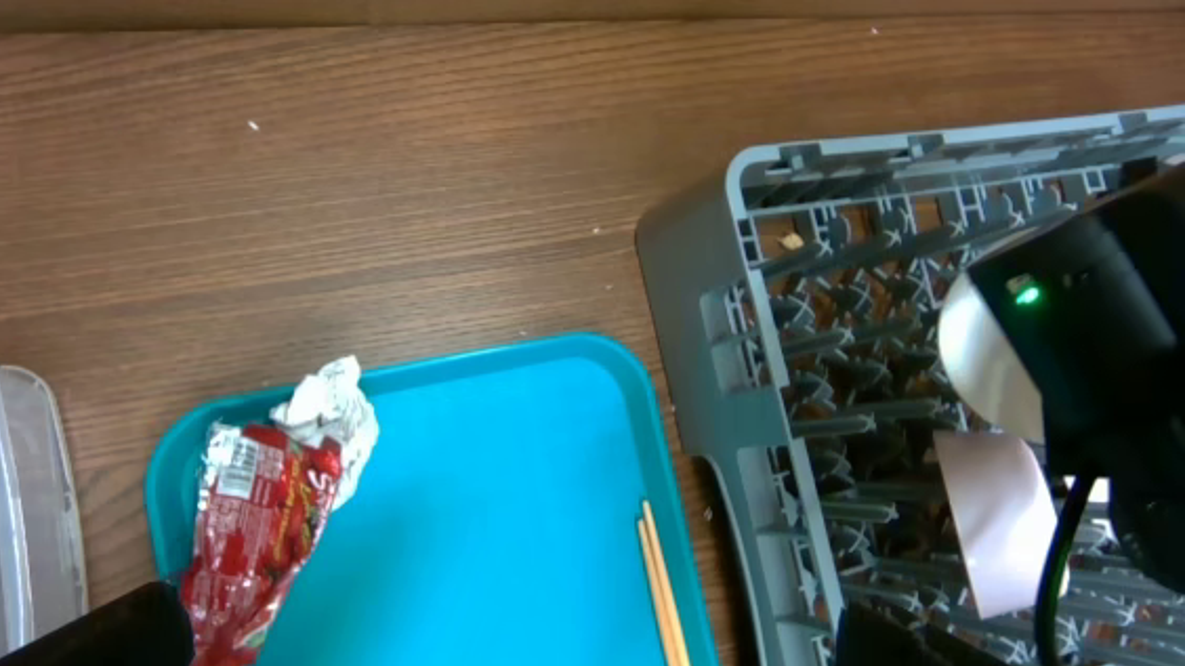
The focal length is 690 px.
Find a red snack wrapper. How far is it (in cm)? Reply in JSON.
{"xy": [272, 480], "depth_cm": 35.8}
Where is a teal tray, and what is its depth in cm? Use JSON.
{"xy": [463, 643], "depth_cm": 40.5}
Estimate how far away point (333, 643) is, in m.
0.386
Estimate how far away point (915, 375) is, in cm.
47.9
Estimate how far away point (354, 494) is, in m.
0.400
